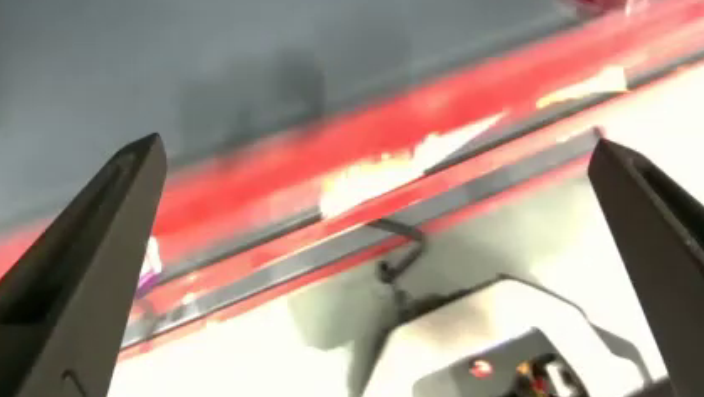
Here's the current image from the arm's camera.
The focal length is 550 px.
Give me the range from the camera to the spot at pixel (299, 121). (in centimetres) 26.2 centimetres.
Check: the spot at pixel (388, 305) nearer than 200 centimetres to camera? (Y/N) Y.
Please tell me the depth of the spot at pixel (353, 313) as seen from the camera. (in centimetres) 115.1 centimetres.
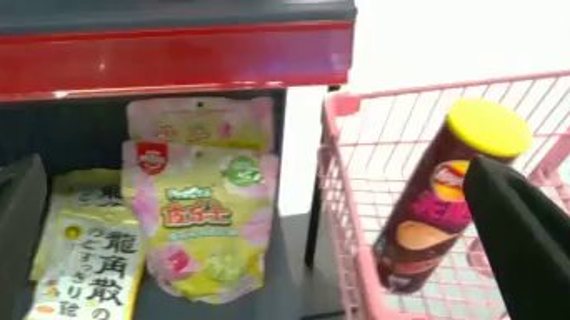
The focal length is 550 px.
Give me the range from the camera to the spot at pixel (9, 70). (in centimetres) 33.0 centimetres.
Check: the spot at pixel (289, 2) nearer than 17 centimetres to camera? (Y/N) N.
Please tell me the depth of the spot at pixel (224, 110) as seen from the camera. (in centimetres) 65.8 centimetres.
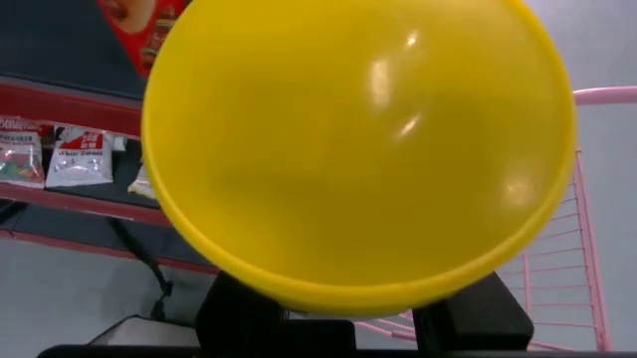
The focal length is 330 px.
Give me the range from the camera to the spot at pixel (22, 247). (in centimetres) 111.6 centimetres.
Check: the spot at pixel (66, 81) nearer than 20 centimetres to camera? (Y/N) N.
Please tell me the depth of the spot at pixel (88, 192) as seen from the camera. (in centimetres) 71.5 centimetres.
